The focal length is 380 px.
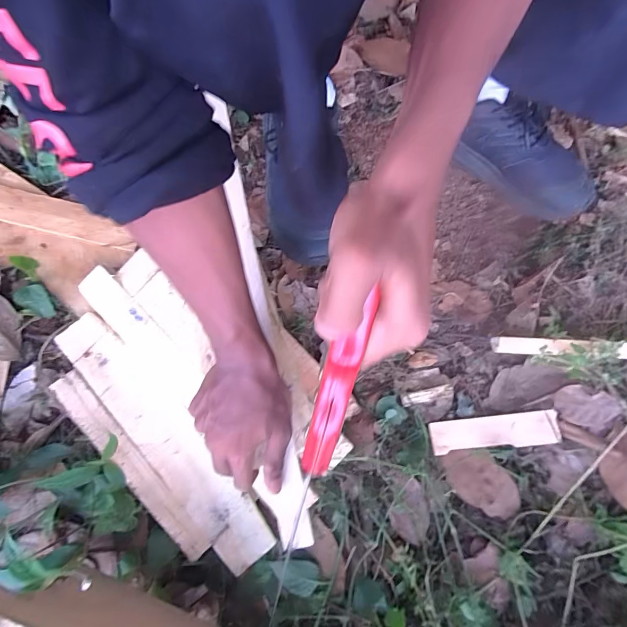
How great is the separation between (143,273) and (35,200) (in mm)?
193

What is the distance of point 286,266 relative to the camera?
1.722 feet

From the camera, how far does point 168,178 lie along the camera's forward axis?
8.84 inches

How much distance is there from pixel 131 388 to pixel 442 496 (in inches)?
15.19

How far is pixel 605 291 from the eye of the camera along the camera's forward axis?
500 mm

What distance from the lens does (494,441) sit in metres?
0.46

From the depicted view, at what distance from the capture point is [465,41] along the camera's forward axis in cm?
21.0

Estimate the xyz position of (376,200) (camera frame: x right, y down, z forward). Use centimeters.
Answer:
(3.2, -5.8, 19.6)

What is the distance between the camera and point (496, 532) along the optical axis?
1.411 ft

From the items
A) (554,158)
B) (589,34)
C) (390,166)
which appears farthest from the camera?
(554,158)

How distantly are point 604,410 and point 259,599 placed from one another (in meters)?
0.46

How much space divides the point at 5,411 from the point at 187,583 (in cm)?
29.6

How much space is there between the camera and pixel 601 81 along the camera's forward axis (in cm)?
41.5

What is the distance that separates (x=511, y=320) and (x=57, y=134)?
499mm

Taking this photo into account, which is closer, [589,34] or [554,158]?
[589,34]

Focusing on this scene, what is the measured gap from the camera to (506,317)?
1.638 ft

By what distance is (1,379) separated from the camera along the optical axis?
1.510 ft

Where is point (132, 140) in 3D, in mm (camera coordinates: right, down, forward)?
(-98, -94, 208)

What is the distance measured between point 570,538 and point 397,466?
0.657 feet

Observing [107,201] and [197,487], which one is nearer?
[107,201]

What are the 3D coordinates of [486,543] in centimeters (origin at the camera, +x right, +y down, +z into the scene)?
(19.0, 25.3, 42.2)

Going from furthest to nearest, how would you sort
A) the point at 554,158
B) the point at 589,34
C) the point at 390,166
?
the point at 554,158 → the point at 589,34 → the point at 390,166

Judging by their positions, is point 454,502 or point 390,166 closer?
point 390,166
